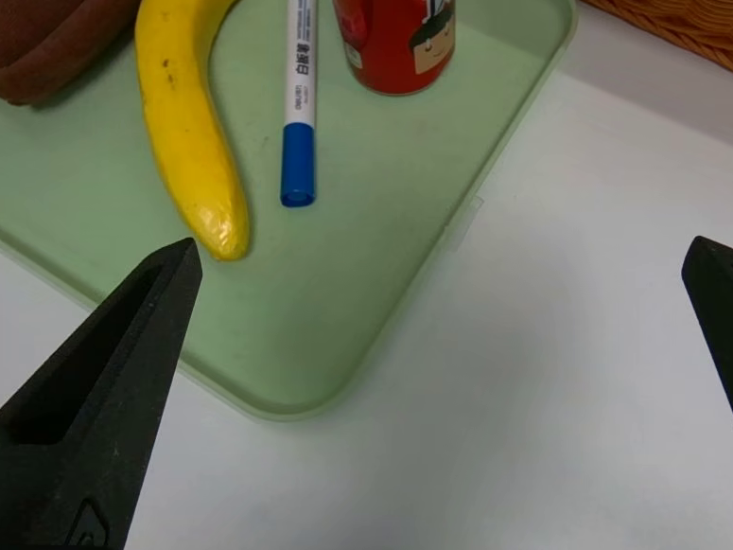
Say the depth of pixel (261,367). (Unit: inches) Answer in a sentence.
Looking through the camera, pixel (261,367) is about 10.7 in away.
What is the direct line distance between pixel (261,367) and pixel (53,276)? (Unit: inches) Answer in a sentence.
The straight-line distance between pixel (261,367) and pixel (53,276) is 4.3 in.
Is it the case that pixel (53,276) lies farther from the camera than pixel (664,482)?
yes
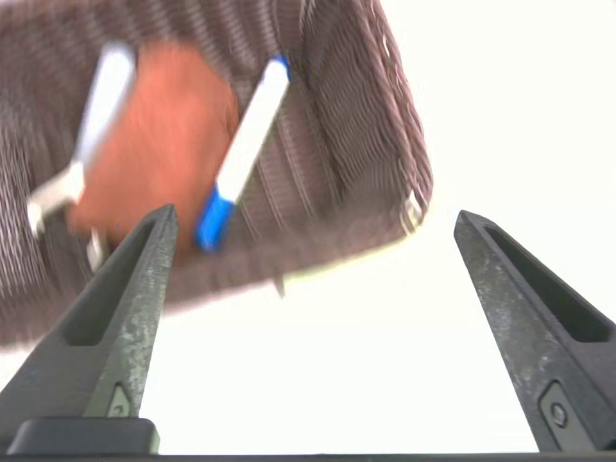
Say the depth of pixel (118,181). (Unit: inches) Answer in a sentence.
Looking through the camera, pixel (118,181) is about 9.4 in away.
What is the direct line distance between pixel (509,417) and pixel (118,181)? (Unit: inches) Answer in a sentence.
The straight-line distance between pixel (509,417) and pixel (118,181) is 11.6 in.
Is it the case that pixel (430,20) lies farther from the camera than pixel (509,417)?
yes
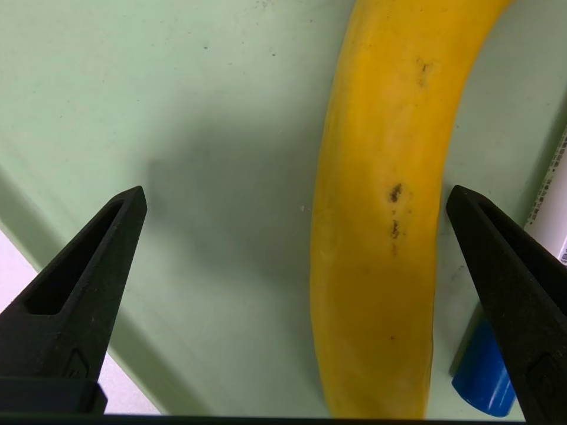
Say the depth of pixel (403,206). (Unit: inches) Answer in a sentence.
Looking through the camera, pixel (403,206) is about 3.7 in away.
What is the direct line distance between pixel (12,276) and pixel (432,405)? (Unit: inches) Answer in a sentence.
The straight-line distance between pixel (12,276) and pixel (432,405) is 6.7 in.
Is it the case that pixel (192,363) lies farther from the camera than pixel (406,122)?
yes
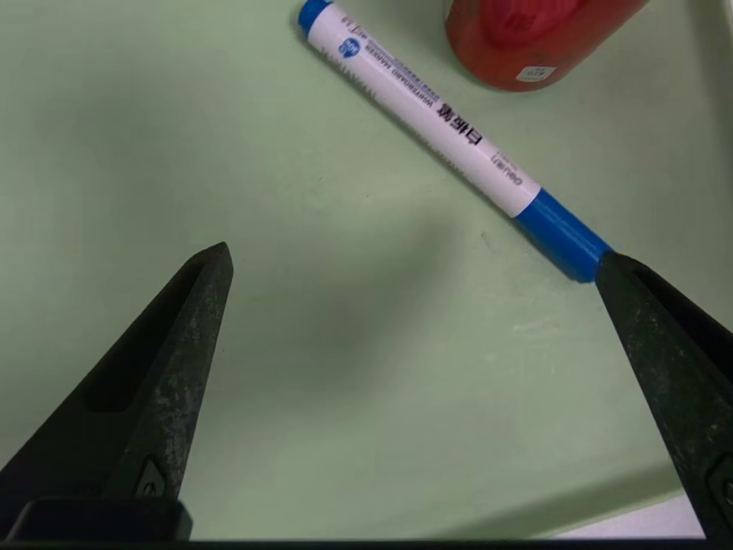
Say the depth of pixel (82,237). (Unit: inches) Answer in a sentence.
Looking through the camera, pixel (82,237) is about 7.4 in away.
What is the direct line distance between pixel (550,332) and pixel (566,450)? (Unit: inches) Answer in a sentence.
The straight-line distance between pixel (550,332) and pixel (566,450) is 1.9 in.
